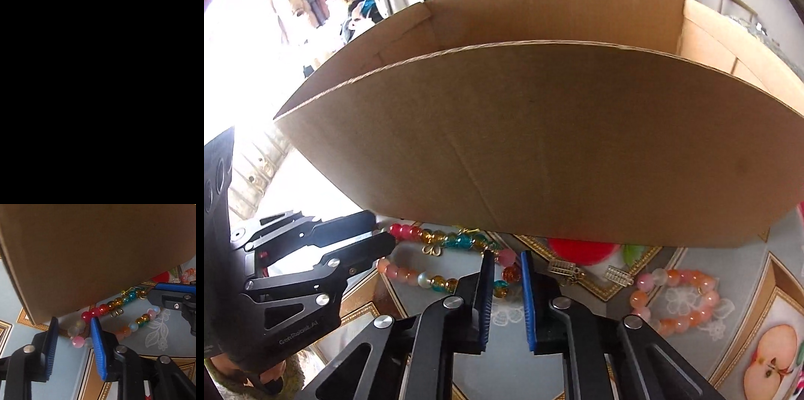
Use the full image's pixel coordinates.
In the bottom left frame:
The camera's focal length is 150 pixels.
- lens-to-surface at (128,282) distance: 14.3 cm
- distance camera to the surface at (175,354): 14.0 cm
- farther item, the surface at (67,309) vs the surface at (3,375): The surface at (67,309)
